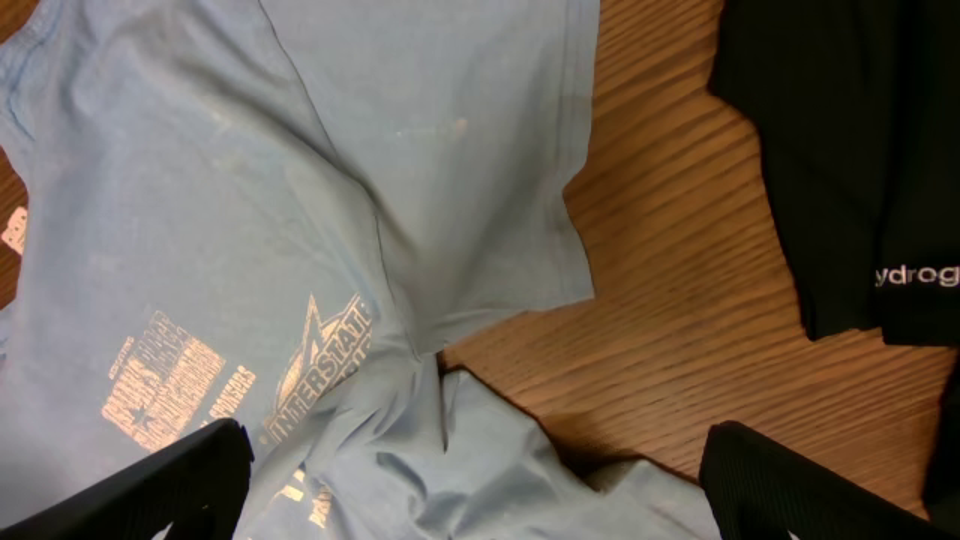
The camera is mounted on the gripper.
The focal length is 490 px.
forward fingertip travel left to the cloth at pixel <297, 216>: 18 cm.
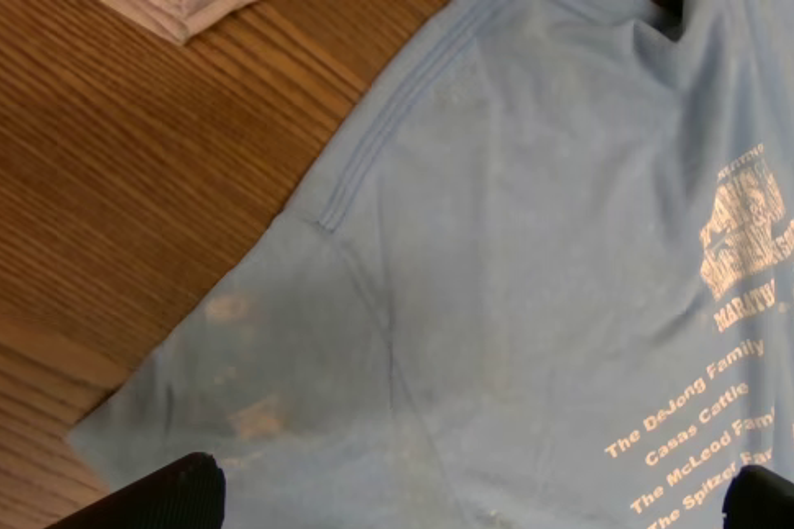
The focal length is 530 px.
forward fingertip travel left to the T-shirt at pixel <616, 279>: 19 cm.
